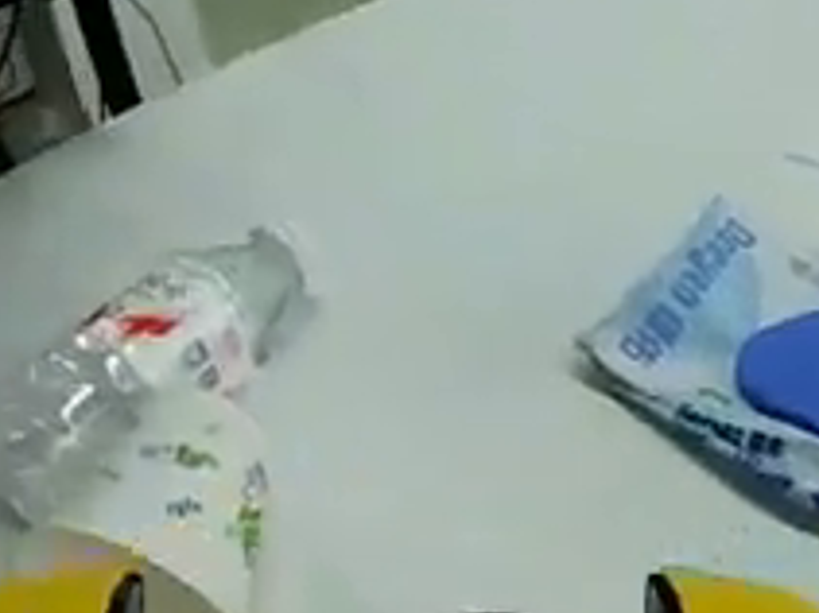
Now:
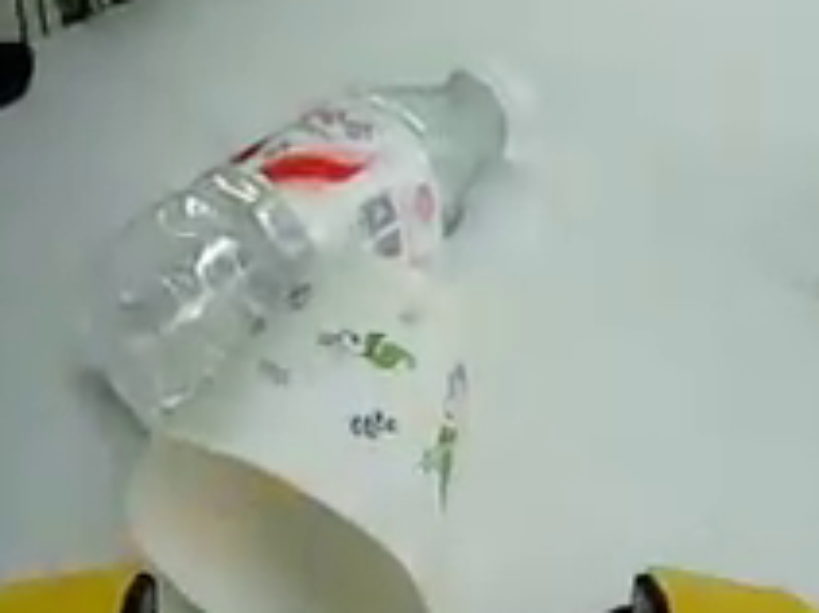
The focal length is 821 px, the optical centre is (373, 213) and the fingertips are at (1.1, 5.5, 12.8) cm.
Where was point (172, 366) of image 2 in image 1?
[54, 484]
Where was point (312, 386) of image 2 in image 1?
[138, 484]
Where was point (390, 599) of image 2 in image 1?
out of view
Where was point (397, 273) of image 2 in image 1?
[211, 399]
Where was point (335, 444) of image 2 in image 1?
[160, 524]
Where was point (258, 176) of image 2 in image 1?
[105, 333]
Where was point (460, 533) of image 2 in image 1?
[267, 584]
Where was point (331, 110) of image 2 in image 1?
[157, 276]
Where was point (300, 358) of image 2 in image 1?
[129, 465]
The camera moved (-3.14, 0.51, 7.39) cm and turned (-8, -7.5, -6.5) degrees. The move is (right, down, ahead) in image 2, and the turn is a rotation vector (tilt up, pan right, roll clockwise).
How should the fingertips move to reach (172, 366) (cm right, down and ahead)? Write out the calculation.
In image 1: (54, 484)
Lens distortion: too large to triangulate
Estimated depth ≈ 22.2 cm
Right of the camera ≈ -5.6 cm
Down from the camera ≈ 4.3 cm
Offset = (right, down, depth) - fingertips = (-5.6, 4.3, 22.2) - (1.1, 5.5, 12.8) = (-6.7, -1.2, 9.4) cm
Is that point where the fingertips would close? no
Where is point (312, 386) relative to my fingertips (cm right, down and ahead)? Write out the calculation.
In image 1: (138, 484)
Lens distortion: too large to triangulate
Estimated depth ≈ 15.8 cm
Right of the camera = (x - centre x) · depth / focal length = (312 - 373) · 15.8 / 821 = -1.2 cm
Down from the camera = (y - centre y) · depth / focal length = (386 - 213) · 15.8 / 821 = 3.3 cm
Offset = (right, down, depth) - fingertips = (-1.2, 3.3, 15.8) - (1.1, 5.5, 12.8) = (-2.3, -2.2, 3.0) cm
Is that point where the fingertips would close? no
